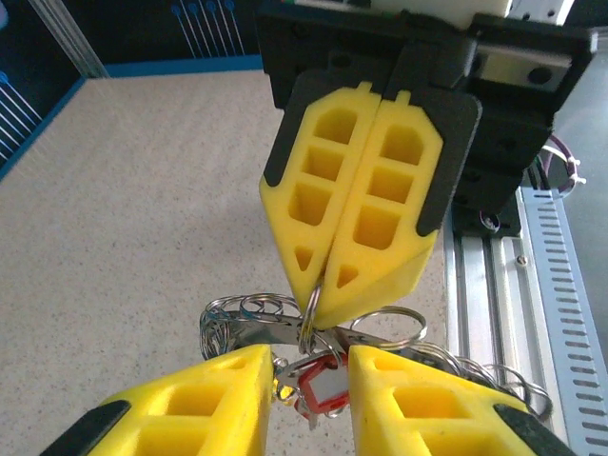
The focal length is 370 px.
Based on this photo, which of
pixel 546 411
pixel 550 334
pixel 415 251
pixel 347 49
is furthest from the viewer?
pixel 550 334

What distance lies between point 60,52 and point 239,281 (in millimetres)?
685

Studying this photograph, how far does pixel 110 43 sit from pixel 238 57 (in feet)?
0.937

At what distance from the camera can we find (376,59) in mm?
110

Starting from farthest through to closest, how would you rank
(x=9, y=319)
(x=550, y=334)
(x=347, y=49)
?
(x=9, y=319) > (x=550, y=334) > (x=347, y=49)

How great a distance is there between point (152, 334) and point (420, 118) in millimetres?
395

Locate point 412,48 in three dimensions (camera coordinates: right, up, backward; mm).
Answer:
(30, 50, -103)

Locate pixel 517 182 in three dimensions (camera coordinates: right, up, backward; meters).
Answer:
(0.077, 0.017, -0.133)

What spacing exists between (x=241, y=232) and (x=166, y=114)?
12.57 inches

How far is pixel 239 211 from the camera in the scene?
49.0cm

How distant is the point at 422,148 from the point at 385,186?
0.045 feet

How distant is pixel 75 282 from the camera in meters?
0.467

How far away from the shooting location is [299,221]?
0.099 meters

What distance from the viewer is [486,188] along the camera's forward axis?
0.464 feet

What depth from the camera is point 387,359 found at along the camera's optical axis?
0.080 meters

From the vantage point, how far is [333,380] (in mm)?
114

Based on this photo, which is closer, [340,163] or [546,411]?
[340,163]

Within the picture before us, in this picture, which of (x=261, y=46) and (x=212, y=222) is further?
(x=212, y=222)

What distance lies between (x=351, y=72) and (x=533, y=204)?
1.316 feet

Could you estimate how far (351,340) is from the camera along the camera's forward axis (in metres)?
0.110

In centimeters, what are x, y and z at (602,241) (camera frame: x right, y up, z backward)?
(31.3, -1.4, -38.3)

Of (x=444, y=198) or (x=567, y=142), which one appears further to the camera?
(x=567, y=142)

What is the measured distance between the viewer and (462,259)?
0.398m
